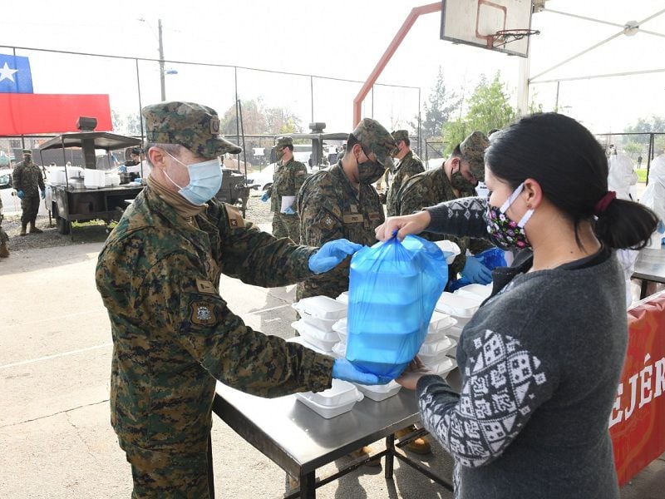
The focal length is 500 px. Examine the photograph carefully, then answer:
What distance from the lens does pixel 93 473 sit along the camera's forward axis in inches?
113

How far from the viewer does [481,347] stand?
971 mm

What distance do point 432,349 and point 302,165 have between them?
5537 mm

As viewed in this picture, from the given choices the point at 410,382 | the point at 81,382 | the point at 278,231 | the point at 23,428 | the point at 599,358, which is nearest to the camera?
the point at 599,358

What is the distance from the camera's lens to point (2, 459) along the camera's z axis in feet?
9.81

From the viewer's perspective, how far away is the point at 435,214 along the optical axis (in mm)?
1744

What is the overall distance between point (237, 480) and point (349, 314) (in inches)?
71.4

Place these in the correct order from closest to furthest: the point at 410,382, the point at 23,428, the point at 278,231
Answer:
1. the point at 410,382
2. the point at 23,428
3. the point at 278,231

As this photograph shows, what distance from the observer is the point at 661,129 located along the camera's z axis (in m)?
49.5

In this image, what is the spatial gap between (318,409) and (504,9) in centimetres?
954

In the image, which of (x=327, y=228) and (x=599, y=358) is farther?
(x=327, y=228)

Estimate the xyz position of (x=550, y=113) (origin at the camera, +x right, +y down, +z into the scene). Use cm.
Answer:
(44, -28, 102)

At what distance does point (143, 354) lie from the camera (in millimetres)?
1632

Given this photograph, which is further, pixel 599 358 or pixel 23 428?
pixel 23 428

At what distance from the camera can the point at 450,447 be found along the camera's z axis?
1059 mm

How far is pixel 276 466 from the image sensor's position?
2990 mm

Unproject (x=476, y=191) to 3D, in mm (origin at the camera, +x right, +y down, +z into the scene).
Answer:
(1230, -494, 4267)

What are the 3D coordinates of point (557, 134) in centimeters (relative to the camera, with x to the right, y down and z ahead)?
(44, -23, 99)

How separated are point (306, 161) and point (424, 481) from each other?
1886 cm

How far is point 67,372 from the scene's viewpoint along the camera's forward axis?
13.6ft

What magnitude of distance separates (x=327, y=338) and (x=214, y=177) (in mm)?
757

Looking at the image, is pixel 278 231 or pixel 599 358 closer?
pixel 599 358

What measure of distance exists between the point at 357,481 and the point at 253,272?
1.59 metres
